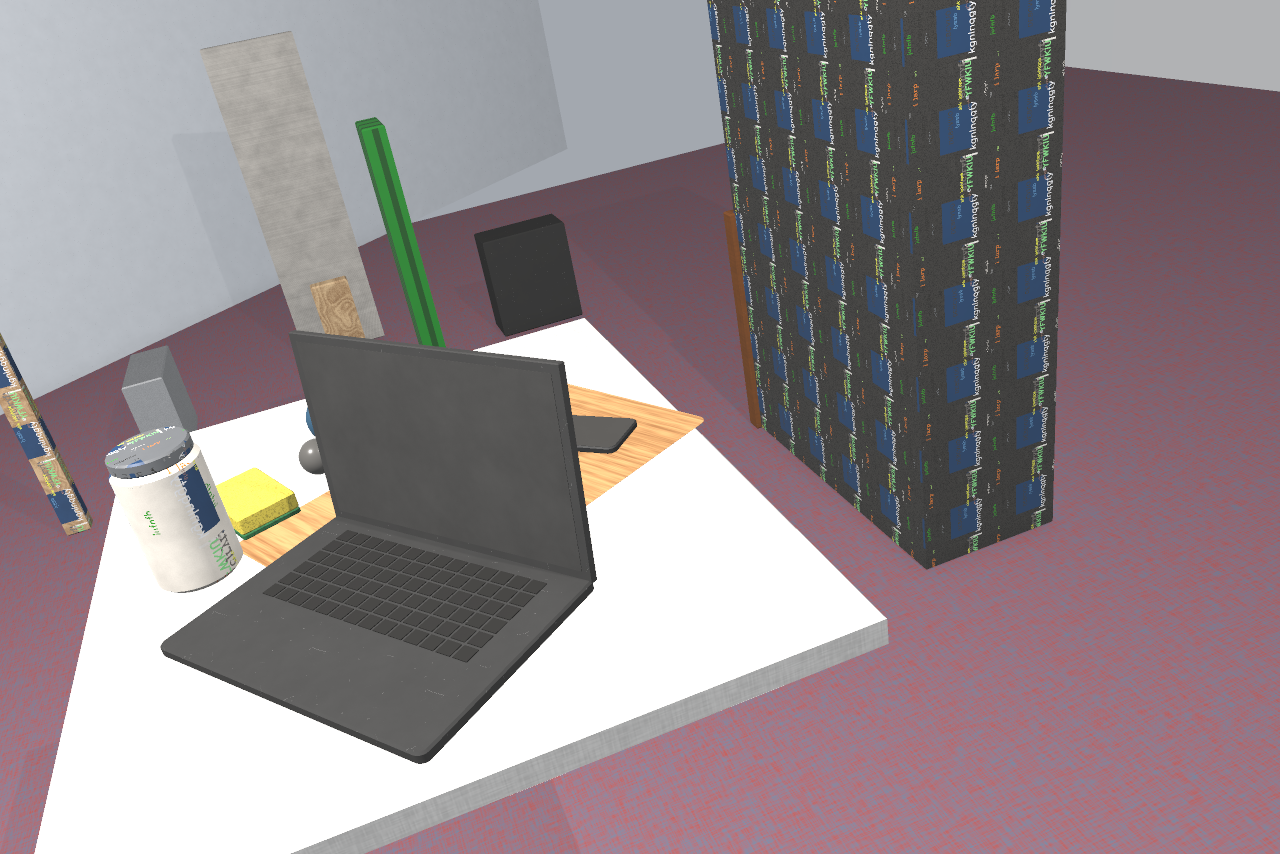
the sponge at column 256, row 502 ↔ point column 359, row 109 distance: 173 inches
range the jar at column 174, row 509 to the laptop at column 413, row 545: 9 inches
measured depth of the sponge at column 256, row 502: 44 inches
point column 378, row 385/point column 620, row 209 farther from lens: point column 620, row 209
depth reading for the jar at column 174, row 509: 38 inches
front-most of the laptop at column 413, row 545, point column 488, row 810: the laptop at column 413, row 545
